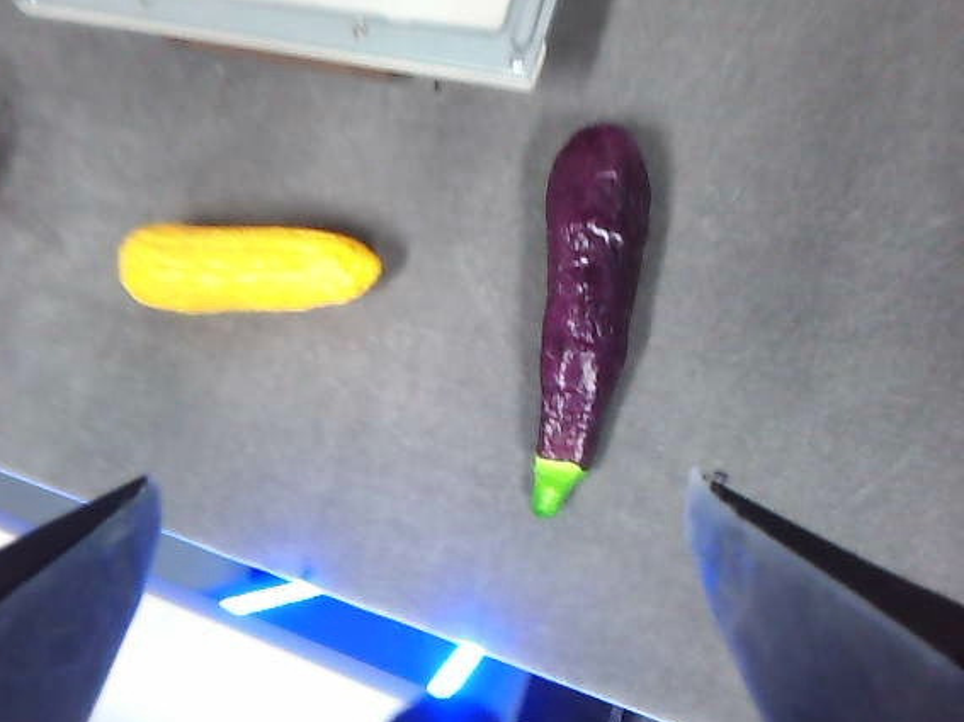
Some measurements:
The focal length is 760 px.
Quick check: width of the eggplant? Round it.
Close to 4 centimeters.
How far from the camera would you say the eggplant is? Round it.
It's about 31 centimeters away.
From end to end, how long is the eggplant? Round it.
Somewhere around 15 centimeters.
